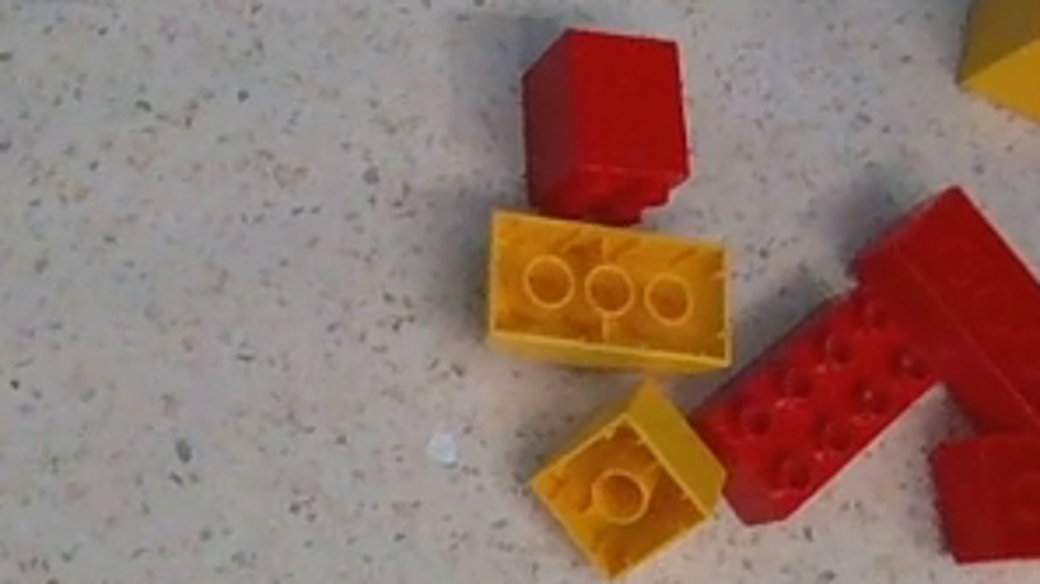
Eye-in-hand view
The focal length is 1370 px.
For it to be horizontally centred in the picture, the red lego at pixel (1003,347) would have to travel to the left.
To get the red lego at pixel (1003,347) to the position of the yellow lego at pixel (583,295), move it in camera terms 4.7 inches to the left, 0.7 inches up and 1.2 inches back.
